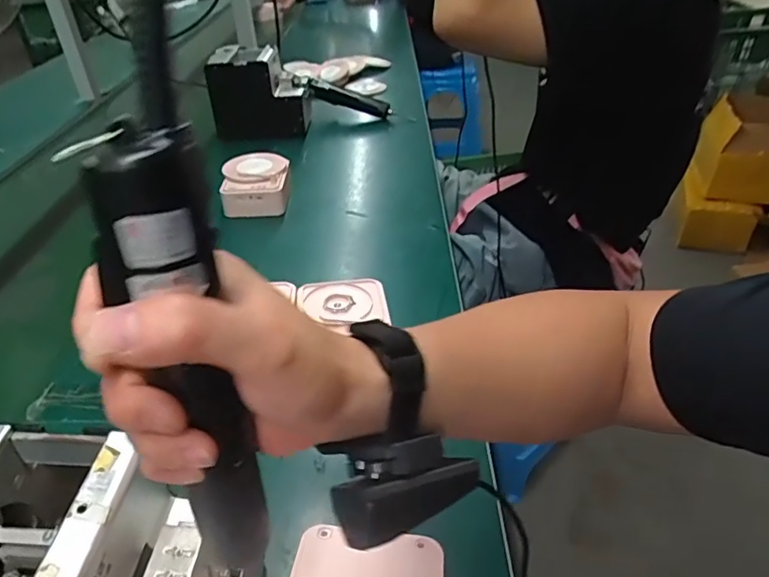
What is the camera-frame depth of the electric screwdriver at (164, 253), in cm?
21.5
